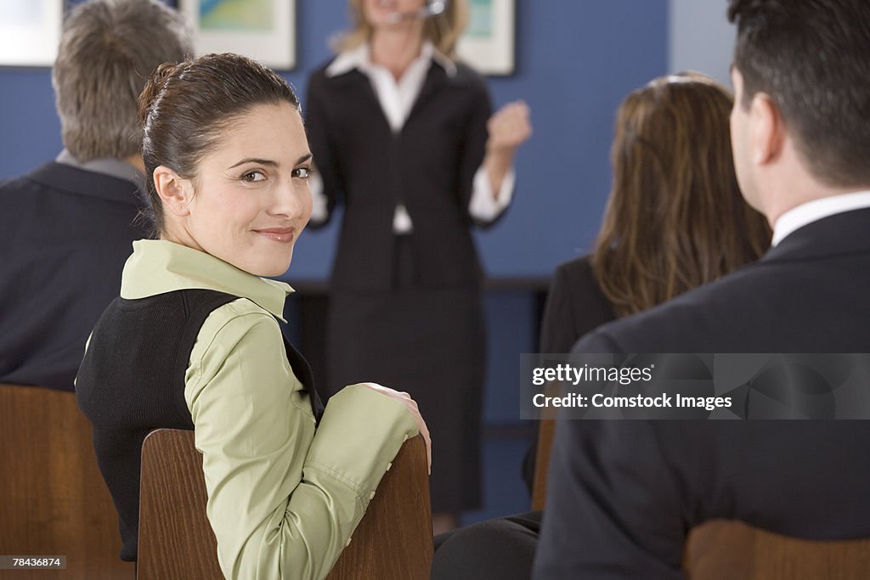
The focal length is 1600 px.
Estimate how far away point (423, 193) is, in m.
3.388
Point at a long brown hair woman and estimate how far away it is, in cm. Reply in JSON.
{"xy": [659, 211], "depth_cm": 244.1}
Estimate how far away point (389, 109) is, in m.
3.442
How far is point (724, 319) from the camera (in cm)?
167.3
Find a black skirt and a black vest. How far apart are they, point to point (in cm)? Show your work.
Black skirt: pixel (420, 368), depth ≈ 342.6 cm
Black vest: pixel (146, 386), depth ≈ 187.7 cm
Offset in the image plane ≈ 31.2 cm
Depth offset = 342.6 - 187.7 = 154.9 cm
Straight-line distance = sqrt(offset in the image plane^2 + depth offset^2) = sqrt(31.2^2 + 154.9^2) = 158.0 cm
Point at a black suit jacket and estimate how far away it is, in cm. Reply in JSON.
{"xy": [401, 174], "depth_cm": 338.5}
